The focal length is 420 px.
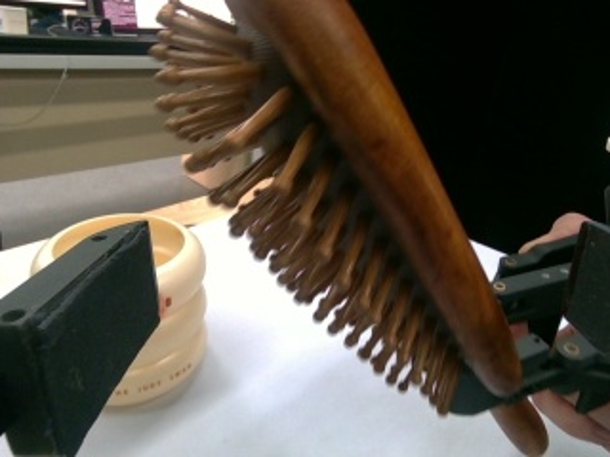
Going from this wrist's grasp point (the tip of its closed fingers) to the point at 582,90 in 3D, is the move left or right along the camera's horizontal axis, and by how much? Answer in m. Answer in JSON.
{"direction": "right", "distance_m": 0.667}

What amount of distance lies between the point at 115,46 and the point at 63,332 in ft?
4.170

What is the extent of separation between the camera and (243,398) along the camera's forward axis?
0.950 feet

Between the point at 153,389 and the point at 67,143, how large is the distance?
1.411 metres

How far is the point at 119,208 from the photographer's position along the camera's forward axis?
177.5 centimetres

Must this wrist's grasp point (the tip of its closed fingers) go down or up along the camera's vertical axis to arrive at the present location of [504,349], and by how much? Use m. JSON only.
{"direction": "down", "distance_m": 0.024}

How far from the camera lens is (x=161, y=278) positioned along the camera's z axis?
0.798 feet

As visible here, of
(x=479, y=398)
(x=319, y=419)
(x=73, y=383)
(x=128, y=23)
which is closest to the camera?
(x=73, y=383)

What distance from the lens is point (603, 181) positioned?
1015 mm

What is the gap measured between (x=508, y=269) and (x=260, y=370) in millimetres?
198

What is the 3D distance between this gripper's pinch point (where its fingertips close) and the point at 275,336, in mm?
252

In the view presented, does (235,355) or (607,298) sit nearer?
(607,298)

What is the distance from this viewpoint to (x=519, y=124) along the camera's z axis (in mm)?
1082

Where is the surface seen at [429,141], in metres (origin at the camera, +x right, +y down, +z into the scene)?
(0.369, -0.256, 1.209)

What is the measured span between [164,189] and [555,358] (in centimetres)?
201.2

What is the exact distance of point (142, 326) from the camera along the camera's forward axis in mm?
86

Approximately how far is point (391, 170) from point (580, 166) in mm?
1182

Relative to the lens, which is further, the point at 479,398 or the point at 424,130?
the point at 424,130

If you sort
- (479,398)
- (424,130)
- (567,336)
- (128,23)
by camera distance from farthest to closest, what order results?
(128,23), (424,130), (567,336), (479,398)

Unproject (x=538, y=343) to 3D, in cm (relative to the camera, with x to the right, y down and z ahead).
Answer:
(8.9, 4.4, 15.3)

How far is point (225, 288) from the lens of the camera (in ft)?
1.306

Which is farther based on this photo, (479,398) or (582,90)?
(582,90)

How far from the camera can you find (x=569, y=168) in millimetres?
1046

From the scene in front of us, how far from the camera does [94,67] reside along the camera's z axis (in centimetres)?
136.3

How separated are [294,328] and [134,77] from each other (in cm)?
141.7

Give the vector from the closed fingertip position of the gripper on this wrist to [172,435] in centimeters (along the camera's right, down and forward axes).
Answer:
(-9.6, 12.2, 14.7)

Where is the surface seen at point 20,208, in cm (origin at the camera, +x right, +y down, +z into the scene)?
(-102.1, -7.2, 150.3)
